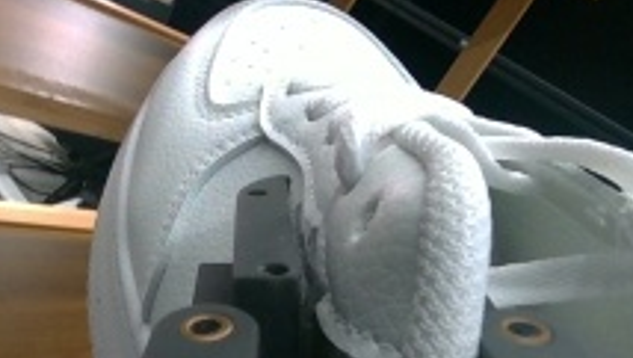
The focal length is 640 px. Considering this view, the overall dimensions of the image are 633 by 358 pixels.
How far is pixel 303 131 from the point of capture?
15.0 cm

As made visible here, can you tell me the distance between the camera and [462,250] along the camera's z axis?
0.09 meters

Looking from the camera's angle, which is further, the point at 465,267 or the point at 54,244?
the point at 54,244

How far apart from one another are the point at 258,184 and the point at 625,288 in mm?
68

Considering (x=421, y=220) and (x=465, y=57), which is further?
(x=465, y=57)

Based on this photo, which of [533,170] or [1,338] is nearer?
[533,170]

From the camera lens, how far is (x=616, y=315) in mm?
103

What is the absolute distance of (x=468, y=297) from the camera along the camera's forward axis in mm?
83

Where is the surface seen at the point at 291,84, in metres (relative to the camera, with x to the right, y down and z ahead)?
(-0.007, -0.025, 0.175)

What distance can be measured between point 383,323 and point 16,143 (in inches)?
90.24

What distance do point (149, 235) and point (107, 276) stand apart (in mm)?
17

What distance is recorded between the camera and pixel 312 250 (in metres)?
0.11

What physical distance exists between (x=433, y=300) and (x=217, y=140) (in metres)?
0.09

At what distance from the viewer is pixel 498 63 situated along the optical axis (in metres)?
1.34

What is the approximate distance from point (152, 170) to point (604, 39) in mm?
1283

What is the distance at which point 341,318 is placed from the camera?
92mm

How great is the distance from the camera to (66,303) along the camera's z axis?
43.7cm

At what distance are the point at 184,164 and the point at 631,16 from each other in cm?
129.1

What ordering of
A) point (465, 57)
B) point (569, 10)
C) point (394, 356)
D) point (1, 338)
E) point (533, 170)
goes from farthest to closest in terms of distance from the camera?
point (569, 10)
point (465, 57)
point (1, 338)
point (533, 170)
point (394, 356)

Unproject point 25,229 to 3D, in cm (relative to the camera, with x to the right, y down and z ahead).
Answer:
(-22.9, 4.0, 49.3)

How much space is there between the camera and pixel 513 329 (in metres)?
0.08

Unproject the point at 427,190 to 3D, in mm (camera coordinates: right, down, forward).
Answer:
(16, 2, 94)

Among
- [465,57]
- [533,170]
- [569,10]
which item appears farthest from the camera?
[569,10]
